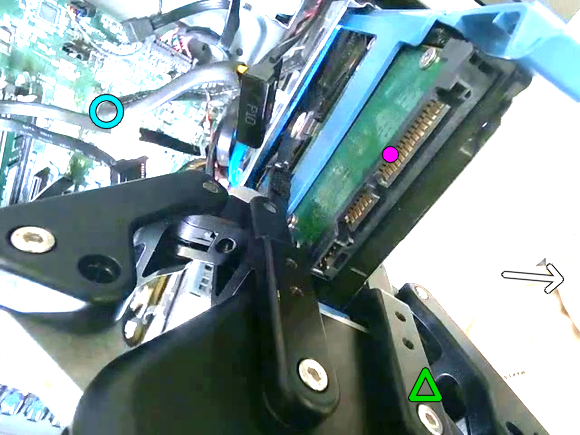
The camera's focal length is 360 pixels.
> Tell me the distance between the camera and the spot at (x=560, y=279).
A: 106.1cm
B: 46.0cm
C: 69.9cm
C
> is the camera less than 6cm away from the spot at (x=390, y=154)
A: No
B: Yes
A
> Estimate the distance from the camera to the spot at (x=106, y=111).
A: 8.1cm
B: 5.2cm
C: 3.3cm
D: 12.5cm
D
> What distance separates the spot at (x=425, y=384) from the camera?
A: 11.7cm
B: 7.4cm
B
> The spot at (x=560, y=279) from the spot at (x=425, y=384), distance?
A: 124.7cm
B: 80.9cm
B
